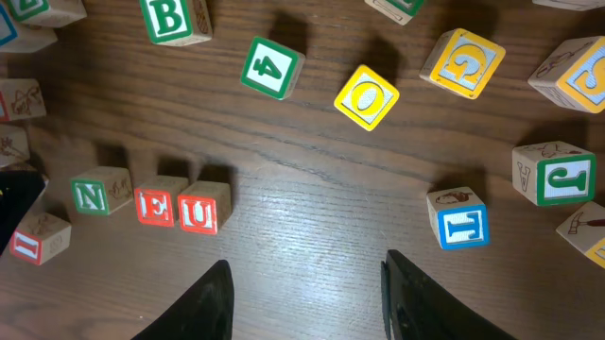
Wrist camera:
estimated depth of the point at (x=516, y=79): 0.193 meters
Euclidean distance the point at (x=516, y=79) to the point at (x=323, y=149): 0.132 meters
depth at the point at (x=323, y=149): 0.229 meters
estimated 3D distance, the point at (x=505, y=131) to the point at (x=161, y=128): 0.252 meters
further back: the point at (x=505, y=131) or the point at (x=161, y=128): the point at (x=161, y=128)
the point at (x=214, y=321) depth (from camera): 0.074 meters
